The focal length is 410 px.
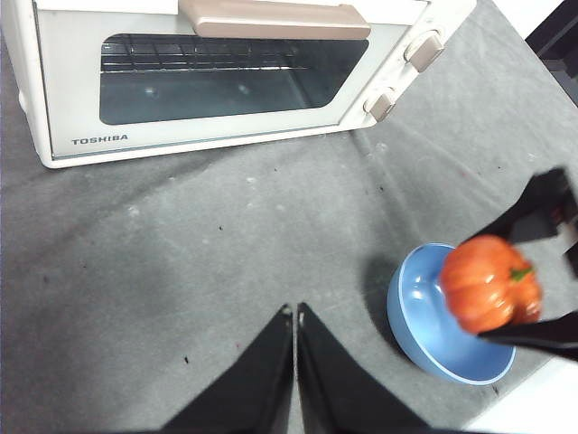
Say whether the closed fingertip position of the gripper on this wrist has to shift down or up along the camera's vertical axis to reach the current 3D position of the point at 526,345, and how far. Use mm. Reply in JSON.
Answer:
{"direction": "down", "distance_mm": 62}

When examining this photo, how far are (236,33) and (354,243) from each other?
269 millimetres

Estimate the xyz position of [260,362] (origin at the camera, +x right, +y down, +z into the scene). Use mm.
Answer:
(-7, 31, 87)

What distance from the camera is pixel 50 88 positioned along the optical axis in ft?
0.863

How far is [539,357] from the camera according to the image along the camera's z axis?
48.4cm

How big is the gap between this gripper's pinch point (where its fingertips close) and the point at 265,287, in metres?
0.264

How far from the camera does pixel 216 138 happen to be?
401 millimetres

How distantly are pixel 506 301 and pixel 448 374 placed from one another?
92 millimetres

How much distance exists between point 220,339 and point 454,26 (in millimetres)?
361

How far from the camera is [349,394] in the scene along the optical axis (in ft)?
0.239

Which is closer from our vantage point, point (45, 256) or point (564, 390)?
point (45, 256)

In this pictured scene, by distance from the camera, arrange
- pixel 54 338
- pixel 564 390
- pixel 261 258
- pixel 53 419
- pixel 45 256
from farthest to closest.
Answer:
pixel 564 390 → pixel 261 258 → pixel 45 256 → pixel 54 338 → pixel 53 419

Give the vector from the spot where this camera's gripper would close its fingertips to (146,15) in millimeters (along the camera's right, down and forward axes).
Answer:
(-89, -149, 121)

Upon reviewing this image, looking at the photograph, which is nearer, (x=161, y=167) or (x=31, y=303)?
(x=31, y=303)

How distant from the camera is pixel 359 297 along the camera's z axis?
423mm

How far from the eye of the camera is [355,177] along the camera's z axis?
503 millimetres

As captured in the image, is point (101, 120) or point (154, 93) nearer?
point (101, 120)

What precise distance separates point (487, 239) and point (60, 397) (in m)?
0.334

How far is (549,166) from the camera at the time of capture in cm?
70.5

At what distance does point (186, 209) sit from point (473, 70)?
2.077 ft

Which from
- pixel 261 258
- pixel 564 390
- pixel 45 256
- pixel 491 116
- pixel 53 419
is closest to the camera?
pixel 53 419

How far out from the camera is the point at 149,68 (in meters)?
0.417

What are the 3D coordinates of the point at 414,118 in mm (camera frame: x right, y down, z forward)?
(176, -147, 613)

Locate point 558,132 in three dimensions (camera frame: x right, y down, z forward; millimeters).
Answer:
(499, -161, 783)

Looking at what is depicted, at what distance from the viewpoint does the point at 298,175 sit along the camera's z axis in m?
0.467

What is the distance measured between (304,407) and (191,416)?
0.148 feet

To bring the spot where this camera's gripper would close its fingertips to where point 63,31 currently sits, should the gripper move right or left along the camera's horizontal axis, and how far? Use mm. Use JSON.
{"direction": "left", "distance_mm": 131}
